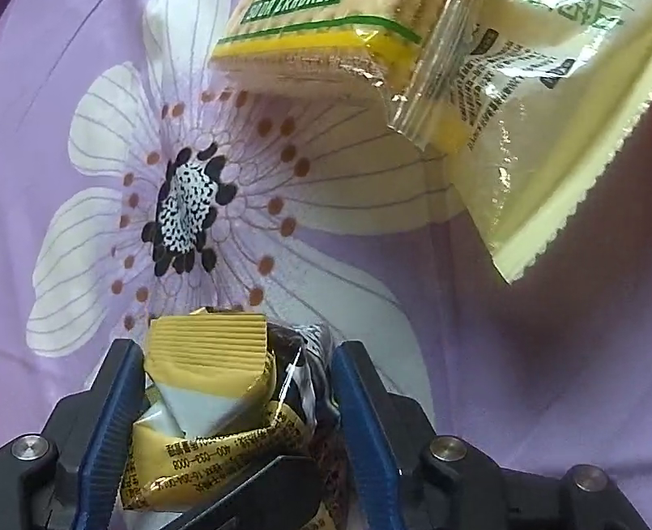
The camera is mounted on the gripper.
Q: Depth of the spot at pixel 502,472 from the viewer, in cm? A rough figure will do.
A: 8 cm.
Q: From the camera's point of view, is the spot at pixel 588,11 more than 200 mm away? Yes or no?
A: No.
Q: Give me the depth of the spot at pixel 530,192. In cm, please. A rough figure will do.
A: 9 cm.
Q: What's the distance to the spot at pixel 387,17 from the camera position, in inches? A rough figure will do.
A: 3 in.
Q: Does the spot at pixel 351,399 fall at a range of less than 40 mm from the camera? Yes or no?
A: No.
